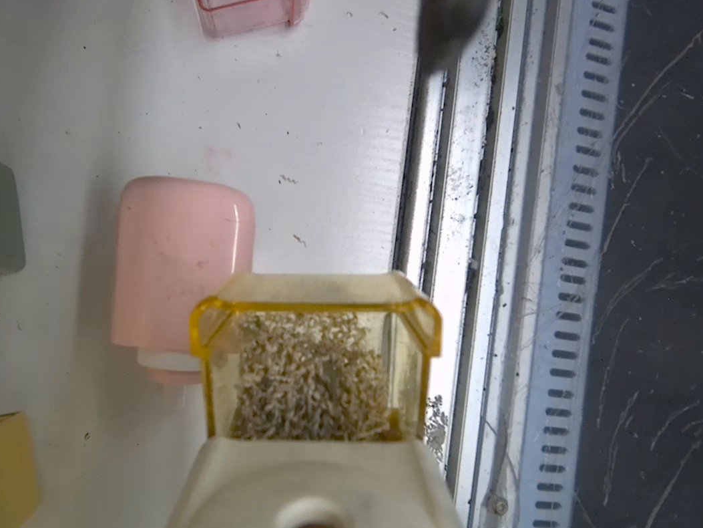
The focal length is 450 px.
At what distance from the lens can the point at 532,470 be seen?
27.6 centimetres

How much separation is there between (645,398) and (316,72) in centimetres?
28.2

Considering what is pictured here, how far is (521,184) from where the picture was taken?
0.29m

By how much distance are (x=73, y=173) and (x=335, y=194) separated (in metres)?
0.14

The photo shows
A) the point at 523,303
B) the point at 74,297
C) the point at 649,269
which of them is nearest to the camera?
the point at 74,297

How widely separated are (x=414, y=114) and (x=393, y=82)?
0.071 ft

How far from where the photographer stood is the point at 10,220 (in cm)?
20.8

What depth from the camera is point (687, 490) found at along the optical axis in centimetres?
30.1

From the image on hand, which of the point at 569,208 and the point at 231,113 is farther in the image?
the point at 569,208

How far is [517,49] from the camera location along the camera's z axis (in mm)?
300

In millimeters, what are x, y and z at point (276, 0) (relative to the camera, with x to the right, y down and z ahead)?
(-42, -132, 255)

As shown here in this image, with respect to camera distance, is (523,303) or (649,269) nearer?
(523,303)

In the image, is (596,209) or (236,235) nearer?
(236,235)

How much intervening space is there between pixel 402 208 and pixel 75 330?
0.19 metres

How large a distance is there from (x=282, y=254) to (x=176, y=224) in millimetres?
91

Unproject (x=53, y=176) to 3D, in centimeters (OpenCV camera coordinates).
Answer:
(-15.7, -4.2, 22.7)

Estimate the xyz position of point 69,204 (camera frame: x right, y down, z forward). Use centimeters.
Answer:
(-14.9, -2.9, 22.8)

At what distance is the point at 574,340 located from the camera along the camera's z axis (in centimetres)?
29.1

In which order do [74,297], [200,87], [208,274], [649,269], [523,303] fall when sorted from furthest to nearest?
[649,269], [523,303], [200,87], [74,297], [208,274]

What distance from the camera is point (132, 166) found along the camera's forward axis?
23.7 cm

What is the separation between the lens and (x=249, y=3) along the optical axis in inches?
9.82

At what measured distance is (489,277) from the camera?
0.929 ft

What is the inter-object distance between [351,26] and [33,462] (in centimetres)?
28.5
